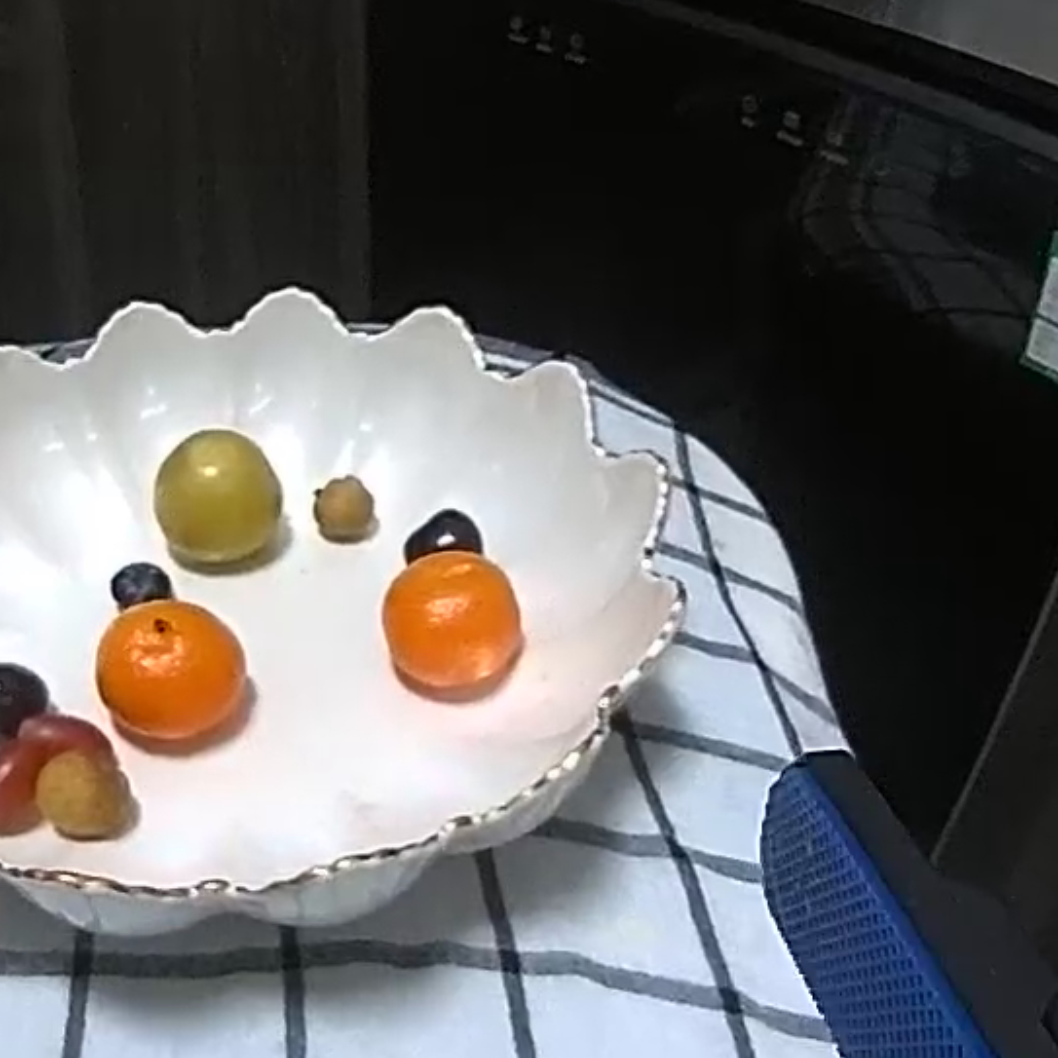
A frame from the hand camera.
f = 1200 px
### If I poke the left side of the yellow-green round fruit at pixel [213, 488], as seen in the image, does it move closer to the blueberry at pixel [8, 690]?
no

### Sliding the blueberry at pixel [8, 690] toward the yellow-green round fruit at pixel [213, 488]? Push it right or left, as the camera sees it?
right

